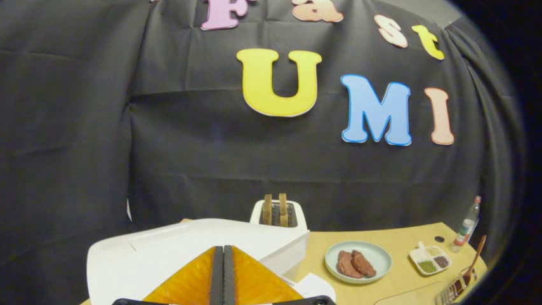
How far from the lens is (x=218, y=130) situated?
2.549 ft

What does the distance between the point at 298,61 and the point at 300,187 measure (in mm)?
565

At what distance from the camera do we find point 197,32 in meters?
0.77

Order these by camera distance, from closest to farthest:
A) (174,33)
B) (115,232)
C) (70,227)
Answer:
(70,227), (115,232), (174,33)

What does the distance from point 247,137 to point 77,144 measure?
27.23 inches

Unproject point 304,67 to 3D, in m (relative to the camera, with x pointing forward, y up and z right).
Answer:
(0.747, 0.384, 0.152)

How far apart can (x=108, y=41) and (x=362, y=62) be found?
1.15 metres

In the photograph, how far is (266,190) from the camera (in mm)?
792

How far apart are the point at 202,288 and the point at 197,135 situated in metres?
0.77

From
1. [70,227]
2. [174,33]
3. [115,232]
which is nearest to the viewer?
[70,227]

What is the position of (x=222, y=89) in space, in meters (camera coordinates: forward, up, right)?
(0.768, 0.290, -0.185)

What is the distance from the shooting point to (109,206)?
670 mm

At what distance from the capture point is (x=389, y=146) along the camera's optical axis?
2.492 feet

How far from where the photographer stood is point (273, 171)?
78.7 cm

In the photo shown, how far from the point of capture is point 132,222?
2.703ft

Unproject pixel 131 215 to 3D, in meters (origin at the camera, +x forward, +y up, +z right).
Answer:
(0.823, -0.381, -0.708)

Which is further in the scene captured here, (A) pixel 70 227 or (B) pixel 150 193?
(B) pixel 150 193

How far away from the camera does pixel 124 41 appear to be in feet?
2.17

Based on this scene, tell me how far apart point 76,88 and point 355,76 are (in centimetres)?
113.0

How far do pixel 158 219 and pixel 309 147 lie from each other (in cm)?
78.1

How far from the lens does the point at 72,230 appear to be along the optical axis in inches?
17.52

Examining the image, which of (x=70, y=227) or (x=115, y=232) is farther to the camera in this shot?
(x=115, y=232)
